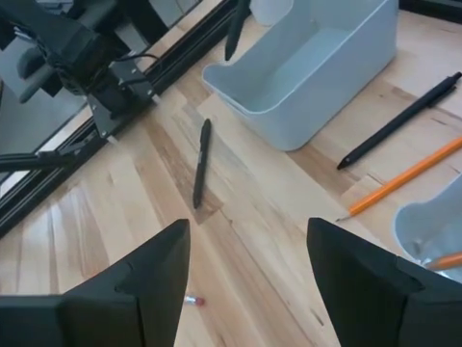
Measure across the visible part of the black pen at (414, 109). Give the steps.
Real size ≈ 14.5 cm
Edge pixels: (337, 168), (461, 75)
Apparent size = sqrt((461 - 337)^2 + (168 - 75)^2) = 155 px
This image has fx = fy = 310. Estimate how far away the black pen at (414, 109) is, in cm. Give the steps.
Depth = focal length * real size / apparent size = 310 * 14.5 / 155 = 29.0 cm
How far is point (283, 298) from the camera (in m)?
0.278
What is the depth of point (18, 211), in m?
0.580
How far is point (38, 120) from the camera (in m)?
3.123
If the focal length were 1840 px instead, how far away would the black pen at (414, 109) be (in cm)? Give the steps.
Depth = focal length * real size / apparent size = 1840 * 14.5 / 155 = 172.1 cm
